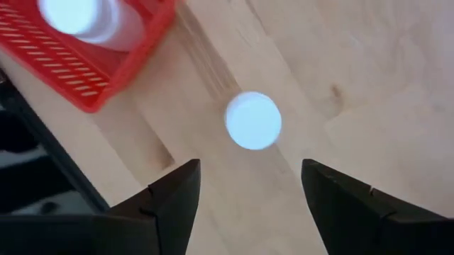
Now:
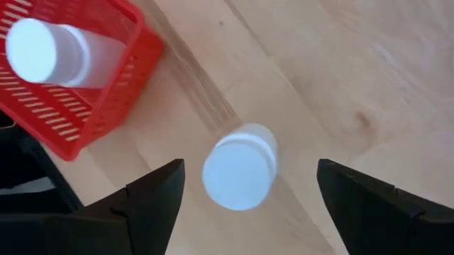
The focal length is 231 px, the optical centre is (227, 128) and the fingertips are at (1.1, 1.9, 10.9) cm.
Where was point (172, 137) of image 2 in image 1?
[177, 103]
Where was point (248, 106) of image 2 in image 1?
[248, 77]
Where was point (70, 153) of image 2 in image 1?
[92, 106]
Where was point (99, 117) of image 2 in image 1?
[123, 76]
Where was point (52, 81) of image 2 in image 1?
[84, 33]
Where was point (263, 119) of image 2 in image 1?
[261, 88]
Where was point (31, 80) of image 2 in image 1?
[63, 30]
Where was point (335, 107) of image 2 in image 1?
[316, 81]
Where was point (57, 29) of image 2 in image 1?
out of view
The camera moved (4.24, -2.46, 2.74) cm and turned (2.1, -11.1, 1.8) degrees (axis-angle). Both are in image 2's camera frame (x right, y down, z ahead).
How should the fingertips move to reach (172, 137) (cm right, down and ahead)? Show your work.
Same point in image 1: (177, 103)
Lens distortion: small
Corrected for the turn = (177, 103) rotated by (-2.1, 11.1, -1.8) degrees = (222, 113)
Shift in x = 222 - 172 = 50 px
Pixels from centre = 222 - 227 = -5 px
Depth = (focal length × move right - pixels from centre × move ahead) / shift = (231 × 4.24 - (-5) × 2.74) / 50 = (979.44 - (-13.7)) / 50 = 993.14 / 50 = 19.9 cm
Right of the camera = (x - centre x) × depth / focal length = (172 - 227) × 19.9 / 231 = -4.7 cm
Down from the camera = (y - centre y) × depth / focal length = (137 - 128) × 19.9 / 231 = 0.8 cm
From the fingertips = (right, down, depth) - fingertips = (-4.7, 0.8, 19.9) - (1.1, 1.9, 10.9) = (-5.8, -1.1, 9.0) cm
Would closing now pinch that exact spot? no
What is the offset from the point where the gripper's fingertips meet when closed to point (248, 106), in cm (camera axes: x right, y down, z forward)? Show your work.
Same point in image 1: (248, 77)
Lens distortion: small
Corrected for the turn = (248, 77) rotated by (-2.1, 11.1, -1.8) degrees = (293, 83)
Shift in x = 293 - 248 = 45 px
Pixels from centre = 293 - 227 = 66 px
Depth = (focal length × move right - pixels from centre × move ahead) / shift = (231 × 4.24 - 66 × 2.74) / 45 = (979.44 - 180.84) / 45 = 798.6 / 45 = 17.7 cm
Right of the camera = (x - centre x) × depth / focal length = (248 - 227) × 17.7 / 231 = 1.6 cm
Down from the camera = (y - centre y) × depth / focal length = (106 - 128) × 17.7 / 231 = -1.7 cm
From the fingertips = (right, down, depth) - fingertips = (1.6, -1.7, 17.7) - (1.1, 1.9, 10.9) = (0.5, -3.6, 6.8) cm
Would closing now pinch that exact spot? no
